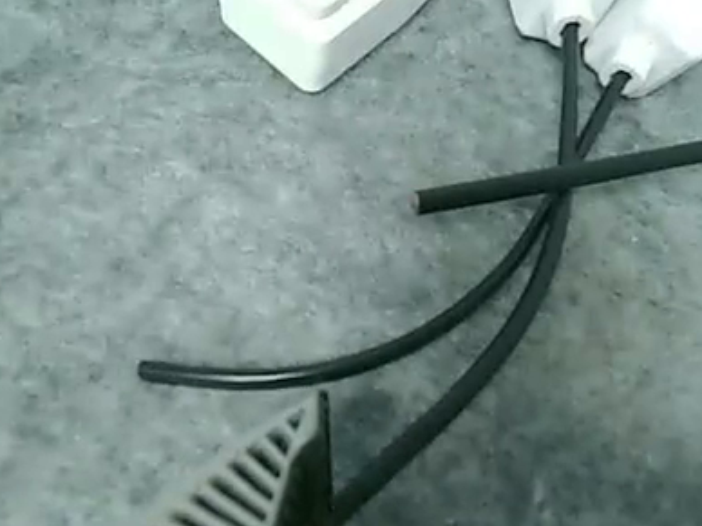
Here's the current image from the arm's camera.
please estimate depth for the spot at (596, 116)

Close to 18.1 centimeters.

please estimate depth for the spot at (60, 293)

Close to 15.5 centimeters.

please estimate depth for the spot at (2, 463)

Close to 14.3 centimeters.

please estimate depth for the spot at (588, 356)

Close to 16.6 centimeters.

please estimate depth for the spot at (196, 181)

Close to 16.7 centimeters.

